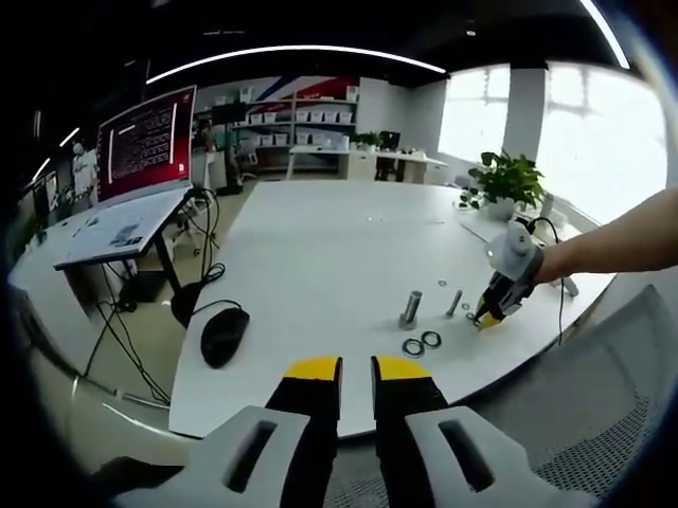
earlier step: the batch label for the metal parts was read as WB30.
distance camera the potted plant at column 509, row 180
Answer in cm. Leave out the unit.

82.0

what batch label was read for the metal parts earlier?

WB30

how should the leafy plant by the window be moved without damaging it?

hold it by the pot

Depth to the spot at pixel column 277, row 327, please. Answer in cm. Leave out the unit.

33.7

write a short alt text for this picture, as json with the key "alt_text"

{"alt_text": "wide-angle view of a white table with bolts, rings and a black mouse, as a hand holds a gripper at the right"}

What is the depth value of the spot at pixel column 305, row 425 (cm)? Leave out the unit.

5.4

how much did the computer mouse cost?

i can't tell the mouse's price from a photo.

